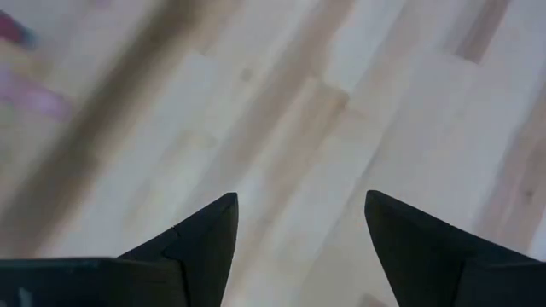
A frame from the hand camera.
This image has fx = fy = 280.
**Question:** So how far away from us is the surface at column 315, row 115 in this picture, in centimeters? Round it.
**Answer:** 26 centimeters

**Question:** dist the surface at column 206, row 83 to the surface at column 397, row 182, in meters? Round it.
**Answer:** 0.21 meters

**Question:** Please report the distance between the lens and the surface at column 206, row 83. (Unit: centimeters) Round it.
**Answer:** 28 centimeters

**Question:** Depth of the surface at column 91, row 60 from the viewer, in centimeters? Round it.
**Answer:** 25 centimeters

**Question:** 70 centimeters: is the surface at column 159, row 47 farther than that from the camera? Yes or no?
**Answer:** No

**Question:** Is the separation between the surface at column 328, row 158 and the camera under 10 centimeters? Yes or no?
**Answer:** No

